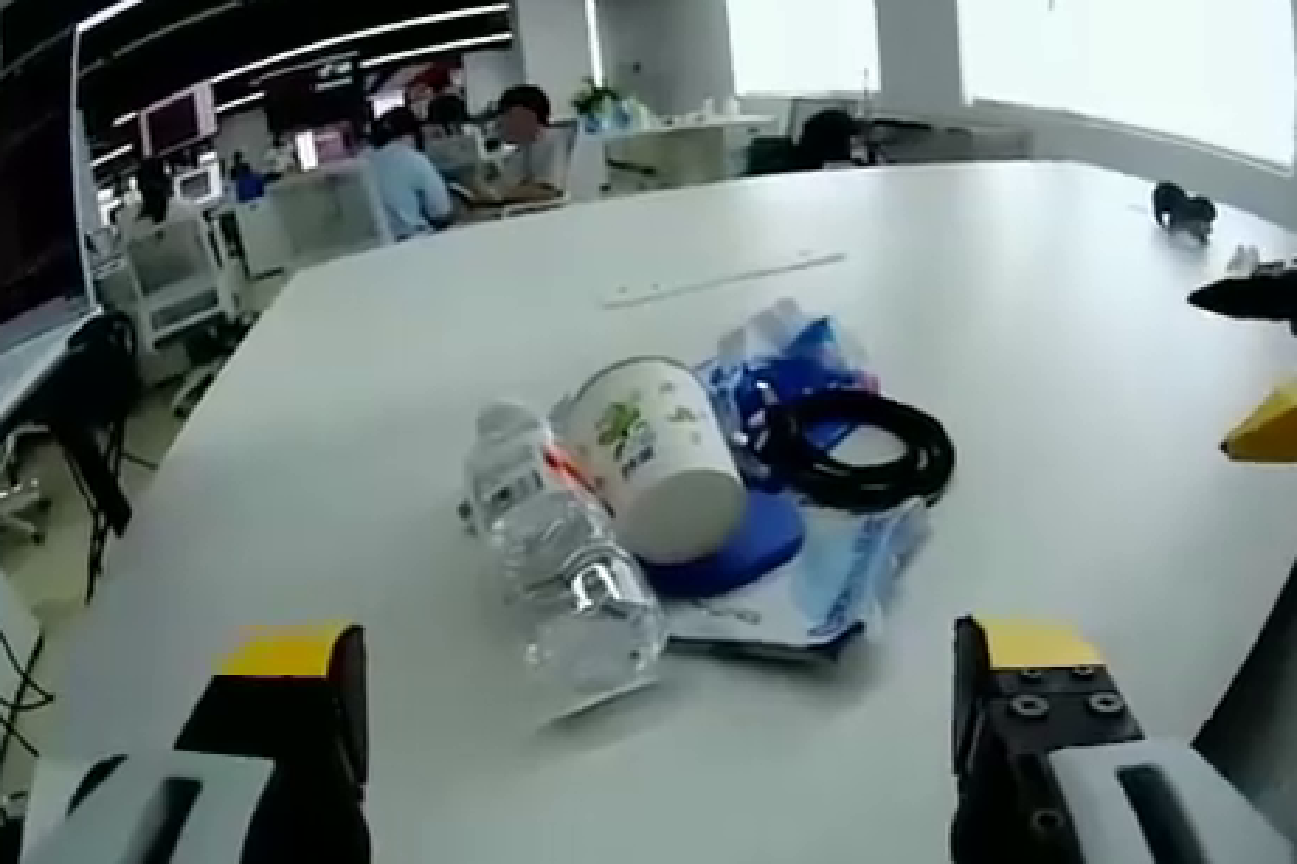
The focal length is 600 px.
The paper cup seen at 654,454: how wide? About 61 millimeters
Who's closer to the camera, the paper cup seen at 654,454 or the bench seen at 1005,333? The paper cup
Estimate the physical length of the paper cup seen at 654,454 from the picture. About 100 millimeters
